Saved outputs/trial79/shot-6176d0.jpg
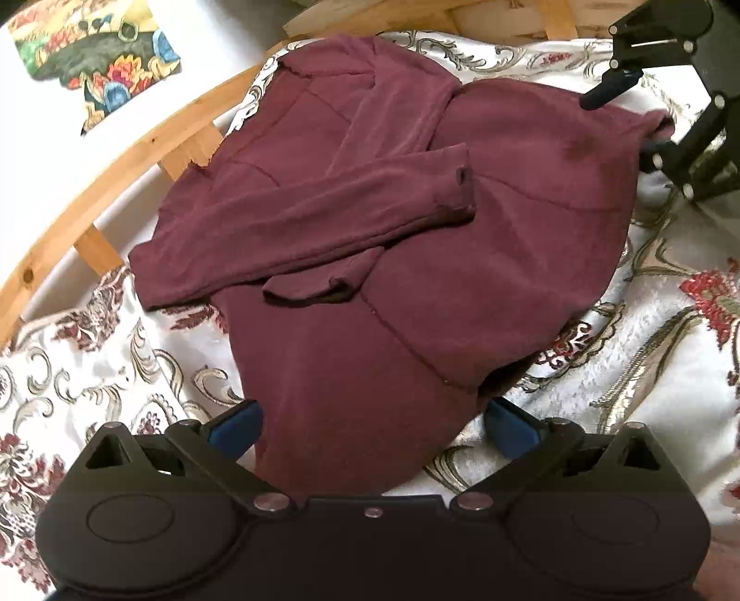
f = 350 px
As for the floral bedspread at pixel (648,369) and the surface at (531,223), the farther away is the surface at (531,223).
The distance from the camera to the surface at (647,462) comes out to 65 mm.
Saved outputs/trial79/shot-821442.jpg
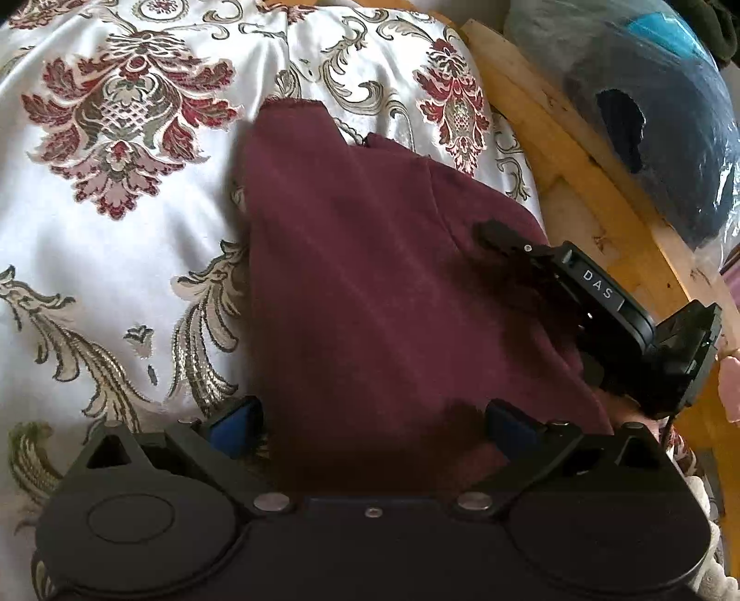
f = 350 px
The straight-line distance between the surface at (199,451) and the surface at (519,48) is 657 mm.
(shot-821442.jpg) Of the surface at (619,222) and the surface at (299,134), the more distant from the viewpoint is the surface at (619,222).
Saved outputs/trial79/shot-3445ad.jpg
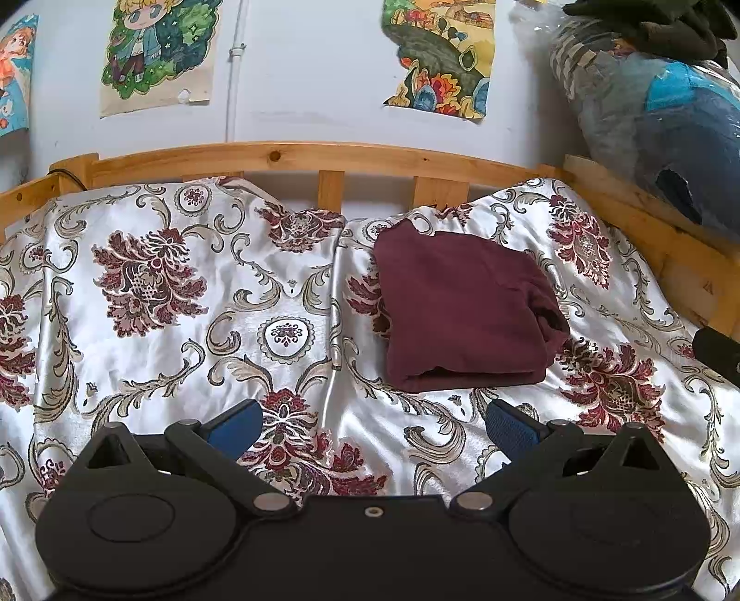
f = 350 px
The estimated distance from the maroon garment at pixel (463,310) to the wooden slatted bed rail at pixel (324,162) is 389 mm.
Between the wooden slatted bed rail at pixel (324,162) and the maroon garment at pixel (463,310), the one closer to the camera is the maroon garment.
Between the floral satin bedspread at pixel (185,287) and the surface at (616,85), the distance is 803 mm.
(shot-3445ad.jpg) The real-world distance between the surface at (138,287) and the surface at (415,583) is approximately 438 mm.
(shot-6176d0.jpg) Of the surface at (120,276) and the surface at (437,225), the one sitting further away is the surface at (120,276).
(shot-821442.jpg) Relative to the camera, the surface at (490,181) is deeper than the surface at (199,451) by 330 mm.
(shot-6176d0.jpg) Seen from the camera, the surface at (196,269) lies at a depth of 289 mm.
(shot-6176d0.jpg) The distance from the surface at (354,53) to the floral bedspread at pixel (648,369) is 518 mm.
